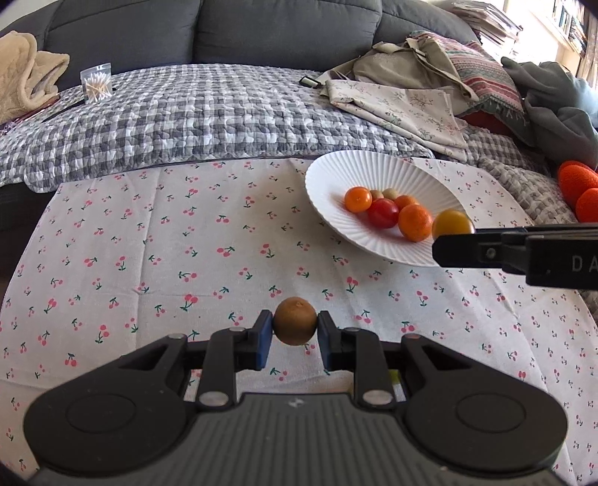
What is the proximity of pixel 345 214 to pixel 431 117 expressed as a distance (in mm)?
422

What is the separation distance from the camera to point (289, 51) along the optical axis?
684mm

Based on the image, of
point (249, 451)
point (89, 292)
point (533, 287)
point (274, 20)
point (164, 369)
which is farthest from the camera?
point (274, 20)

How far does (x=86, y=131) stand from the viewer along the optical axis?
0.324 metres

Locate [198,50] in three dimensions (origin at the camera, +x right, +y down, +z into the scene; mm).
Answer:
(-305, -630, 668)

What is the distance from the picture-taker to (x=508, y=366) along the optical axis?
212mm

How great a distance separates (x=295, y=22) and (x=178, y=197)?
71.8cm

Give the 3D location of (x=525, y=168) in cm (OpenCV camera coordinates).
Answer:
(62.5, -22.6, 53.9)

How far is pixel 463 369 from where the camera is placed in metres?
0.067

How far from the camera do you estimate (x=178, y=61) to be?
2.157 ft

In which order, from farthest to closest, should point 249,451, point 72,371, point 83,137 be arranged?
point 83,137 → point 72,371 → point 249,451

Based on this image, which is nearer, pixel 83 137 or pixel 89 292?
pixel 89 292

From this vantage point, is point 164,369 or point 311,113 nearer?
point 164,369

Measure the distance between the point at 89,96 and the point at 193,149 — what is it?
1.102ft

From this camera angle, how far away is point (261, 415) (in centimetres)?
5.5

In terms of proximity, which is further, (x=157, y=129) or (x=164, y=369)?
(x=157, y=129)

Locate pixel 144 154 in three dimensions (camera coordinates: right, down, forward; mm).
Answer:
(-221, -141, 347)

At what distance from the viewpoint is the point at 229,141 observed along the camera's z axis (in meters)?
0.378

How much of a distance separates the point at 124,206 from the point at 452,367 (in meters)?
0.366

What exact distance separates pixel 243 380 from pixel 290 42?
0.869 meters

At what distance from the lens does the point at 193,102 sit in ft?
1.267

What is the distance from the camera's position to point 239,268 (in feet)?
0.874

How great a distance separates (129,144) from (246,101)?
202 mm
